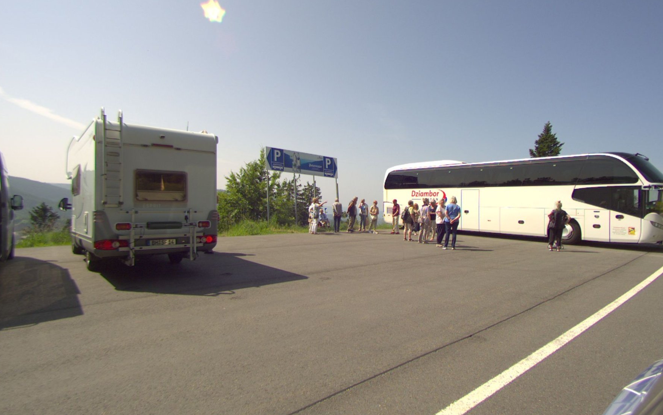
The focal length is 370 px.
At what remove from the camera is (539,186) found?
15047mm

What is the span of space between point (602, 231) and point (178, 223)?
14118 mm

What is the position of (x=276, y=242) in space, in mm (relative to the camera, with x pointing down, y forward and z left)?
(1218, 13708, 2021)

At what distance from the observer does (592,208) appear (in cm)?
1359

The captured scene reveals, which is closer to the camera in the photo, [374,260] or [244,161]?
[374,260]

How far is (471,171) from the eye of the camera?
695 inches

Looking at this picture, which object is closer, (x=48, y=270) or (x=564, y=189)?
(x=48, y=270)

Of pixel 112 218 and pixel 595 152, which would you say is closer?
pixel 112 218

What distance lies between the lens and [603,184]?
43.7 feet

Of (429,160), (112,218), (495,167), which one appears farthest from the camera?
(429,160)

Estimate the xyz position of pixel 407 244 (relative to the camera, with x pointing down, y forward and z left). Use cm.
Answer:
(127, 1343, -273)

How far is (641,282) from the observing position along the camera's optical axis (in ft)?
23.3

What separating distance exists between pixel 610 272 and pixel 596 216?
6.48 meters

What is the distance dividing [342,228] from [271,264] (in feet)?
38.9

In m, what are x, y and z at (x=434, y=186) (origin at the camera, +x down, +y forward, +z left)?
(-1.03, 19.11, -5.26)

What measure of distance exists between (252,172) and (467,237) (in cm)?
1253

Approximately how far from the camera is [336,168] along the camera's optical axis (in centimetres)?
2327

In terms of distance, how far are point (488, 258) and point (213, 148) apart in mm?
7498

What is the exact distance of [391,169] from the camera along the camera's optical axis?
21.7 meters

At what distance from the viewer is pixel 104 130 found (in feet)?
21.3

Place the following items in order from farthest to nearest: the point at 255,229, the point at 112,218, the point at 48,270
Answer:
1. the point at 255,229
2. the point at 48,270
3. the point at 112,218

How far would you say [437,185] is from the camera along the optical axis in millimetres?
18976

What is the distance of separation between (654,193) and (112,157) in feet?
51.2
